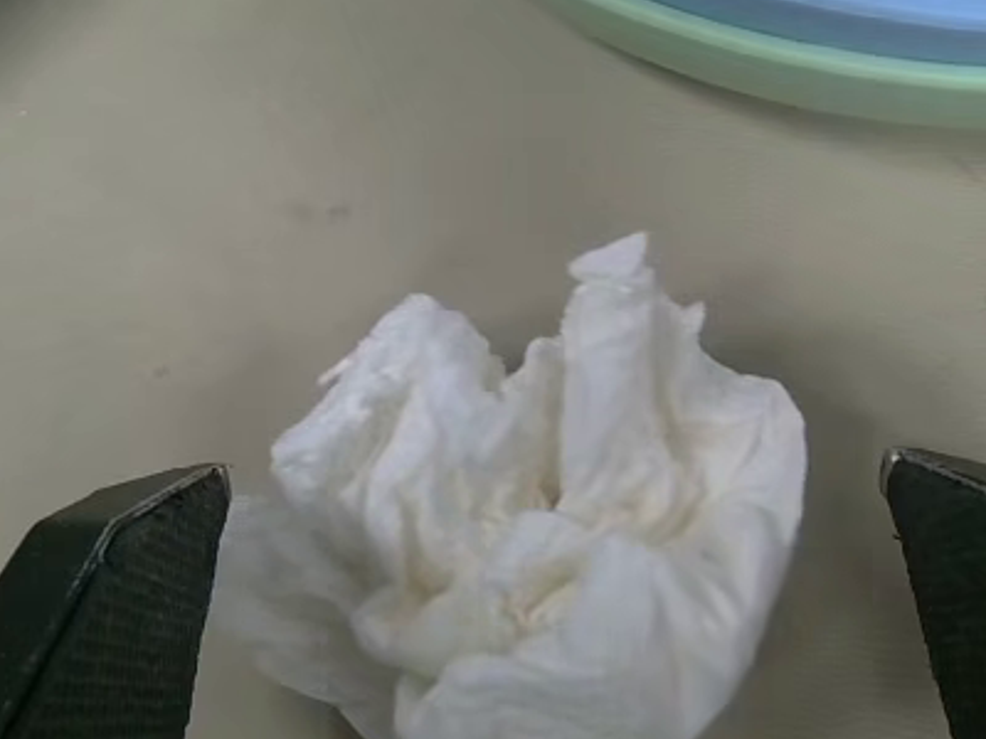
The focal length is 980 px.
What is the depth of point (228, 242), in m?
0.135
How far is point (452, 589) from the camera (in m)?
0.084
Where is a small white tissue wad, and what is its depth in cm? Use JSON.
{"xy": [518, 570], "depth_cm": 8.2}
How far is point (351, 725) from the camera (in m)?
0.103
